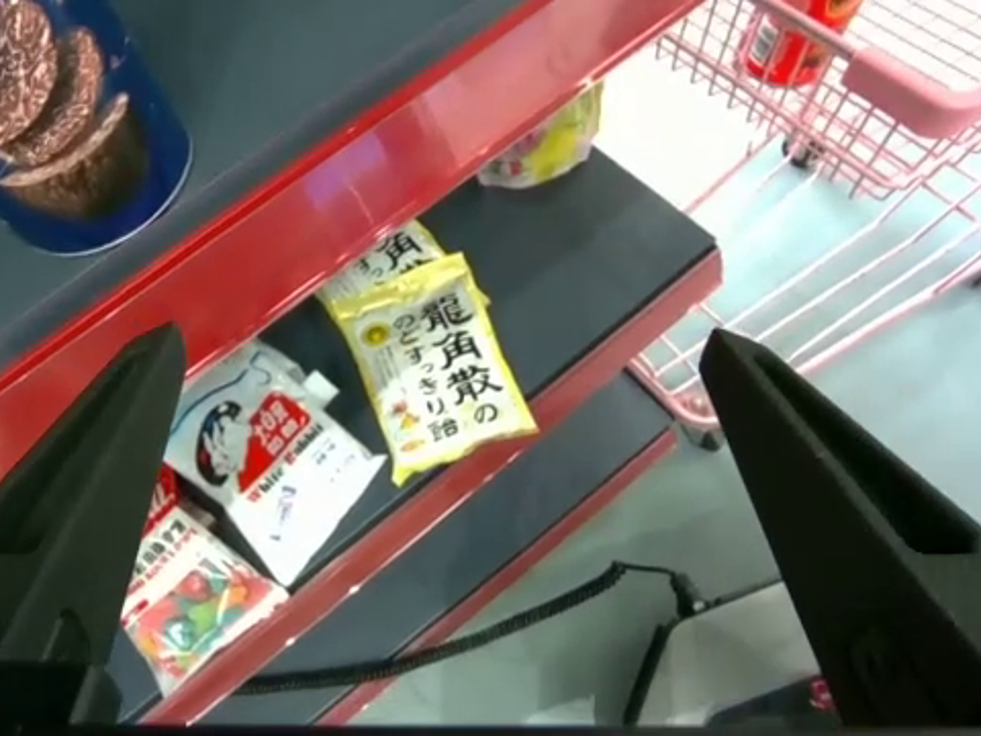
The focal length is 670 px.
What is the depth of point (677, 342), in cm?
108.3
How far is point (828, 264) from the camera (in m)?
1.12
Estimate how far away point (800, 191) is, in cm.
117.9
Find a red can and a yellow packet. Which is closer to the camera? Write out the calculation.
Red can: at (787, 60), depth ≈ 51.2 cm
Yellow packet: at (419, 330), depth ≈ 62.6 cm
Depths: 51.2 < 62.6
Closer to the camera: red can
